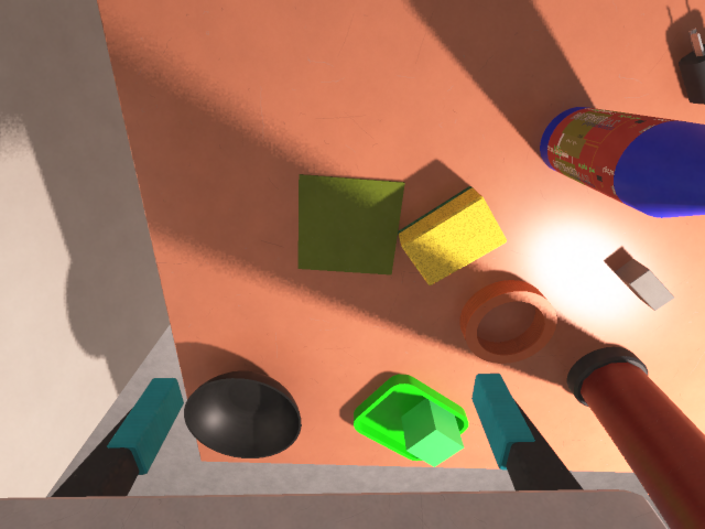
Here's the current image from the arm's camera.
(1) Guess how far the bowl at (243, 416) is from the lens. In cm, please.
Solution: The bowl at (243, 416) sits about 50.4 cm away.
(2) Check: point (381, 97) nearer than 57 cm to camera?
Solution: Yes.
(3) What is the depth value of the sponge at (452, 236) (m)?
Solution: Approximately 0.347 m.
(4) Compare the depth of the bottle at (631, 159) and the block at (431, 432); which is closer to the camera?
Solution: The bottle is nearer.
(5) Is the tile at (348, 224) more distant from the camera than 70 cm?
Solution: No.
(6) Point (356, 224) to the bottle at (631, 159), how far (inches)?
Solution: That's roughly 8.9 in.
